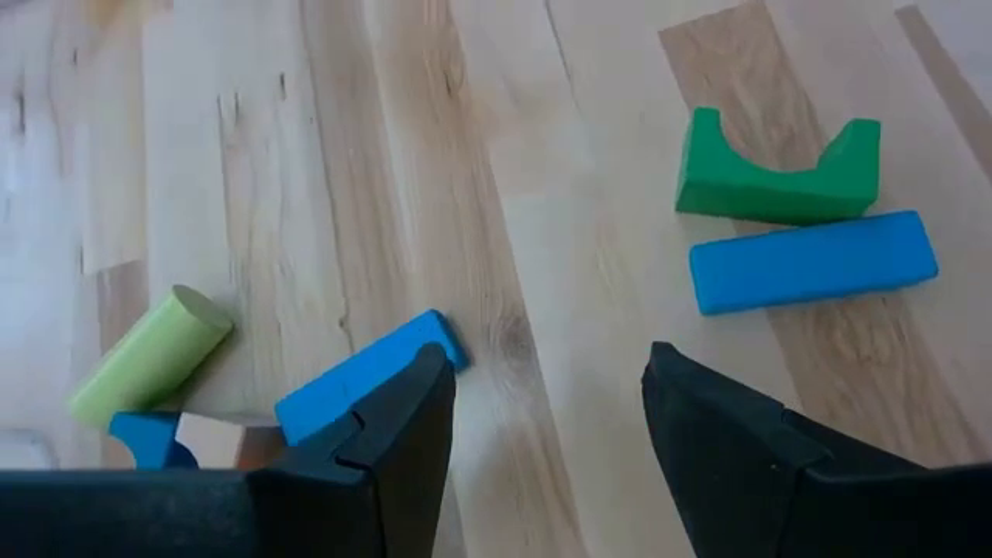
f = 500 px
1. Mirror this picture across its horizontal midline: is the blue block at 865,254 now left or right of centre?
right
2. If the gripper needs to retreat from the blue block at 865,254, does it go right or left from the camera's viewpoint?
left
